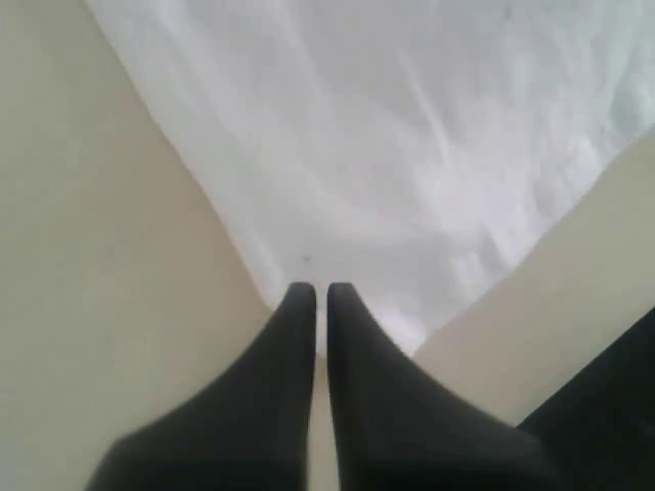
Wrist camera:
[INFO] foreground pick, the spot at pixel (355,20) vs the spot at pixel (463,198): spot at pixel (355,20)
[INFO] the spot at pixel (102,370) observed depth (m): 0.192
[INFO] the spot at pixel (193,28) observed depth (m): 0.184
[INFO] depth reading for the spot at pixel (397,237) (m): 0.227
